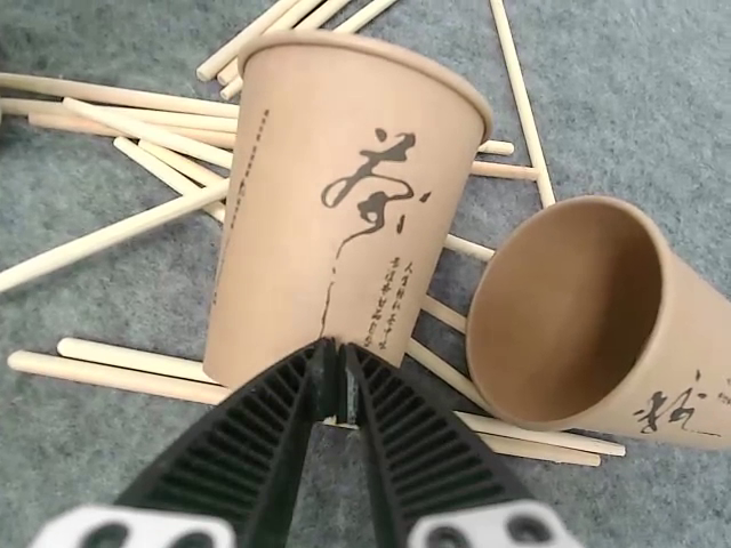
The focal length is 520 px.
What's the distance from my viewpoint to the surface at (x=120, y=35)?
The depth of the surface at (x=120, y=35) is 0.188 m.
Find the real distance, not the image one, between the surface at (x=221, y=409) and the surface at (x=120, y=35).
The segment joining the surface at (x=221, y=409) and the surface at (x=120, y=35) has a length of 0.155 m.
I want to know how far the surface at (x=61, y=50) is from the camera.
The distance from the camera to the surface at (x=61, y=50) is 0.179 m.
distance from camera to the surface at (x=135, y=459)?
The surface at (x=135, y=459) has a depth from the camera of 0.147 m.
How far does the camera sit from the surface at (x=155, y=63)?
In camera coordinates, the surface at (x=155, y=63) has a depth of 0.189 m.
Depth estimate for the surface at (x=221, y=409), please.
The surface at (x=221, y=409) has a depth from the camera of 0.097 m.
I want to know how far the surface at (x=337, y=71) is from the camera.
The image puts the surface at (x=337, y=71) at a depth of 0.114 m.
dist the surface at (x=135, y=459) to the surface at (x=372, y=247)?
The surface at (x=135, y=459) and the surface at (x=372, y=247) sit about 0.092 m from each other.
